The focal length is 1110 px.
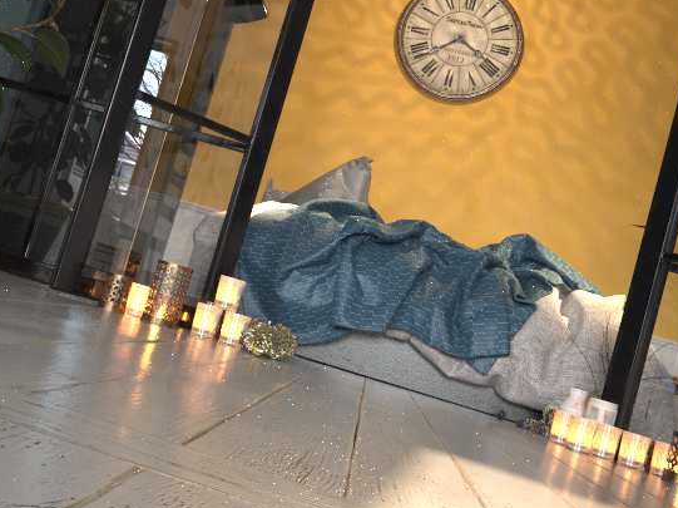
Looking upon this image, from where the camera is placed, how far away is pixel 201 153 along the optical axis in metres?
3.57

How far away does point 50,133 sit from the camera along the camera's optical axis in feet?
12.4

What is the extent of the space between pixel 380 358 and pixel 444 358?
0.82ft

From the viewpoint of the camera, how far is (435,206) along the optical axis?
6393 mm

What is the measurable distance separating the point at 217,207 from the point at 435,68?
306cm

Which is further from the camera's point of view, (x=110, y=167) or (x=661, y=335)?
(x=661, y=335)

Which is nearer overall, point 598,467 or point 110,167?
point 598,467

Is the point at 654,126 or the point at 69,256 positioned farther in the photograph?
the point at 654,126

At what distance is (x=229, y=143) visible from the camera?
3646 millimetres

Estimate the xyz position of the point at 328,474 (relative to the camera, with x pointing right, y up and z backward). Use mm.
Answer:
(-12, -225, -1159)

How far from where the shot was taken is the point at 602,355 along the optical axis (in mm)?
3936

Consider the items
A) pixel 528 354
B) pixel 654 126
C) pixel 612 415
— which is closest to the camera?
pixel 612 415

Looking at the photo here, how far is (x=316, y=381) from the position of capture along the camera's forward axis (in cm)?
284

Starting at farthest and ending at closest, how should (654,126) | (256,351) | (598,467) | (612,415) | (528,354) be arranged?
(654,126)
(528,354)
(612,415)
(256,351)
(598,467)

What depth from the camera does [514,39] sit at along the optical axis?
21.0 ft

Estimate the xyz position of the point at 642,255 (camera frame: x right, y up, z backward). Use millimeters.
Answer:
(972, 1, -3696)

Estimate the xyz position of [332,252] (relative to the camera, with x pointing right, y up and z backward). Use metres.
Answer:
(-0.03, 0.01, -4.15)

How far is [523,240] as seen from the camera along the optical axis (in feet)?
15.4

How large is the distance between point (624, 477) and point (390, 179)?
12.4 feet

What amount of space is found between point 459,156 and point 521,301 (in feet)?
7.87

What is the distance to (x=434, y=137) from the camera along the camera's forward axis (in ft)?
21.1

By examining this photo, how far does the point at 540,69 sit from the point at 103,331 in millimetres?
4668

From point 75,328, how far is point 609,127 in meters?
4.82
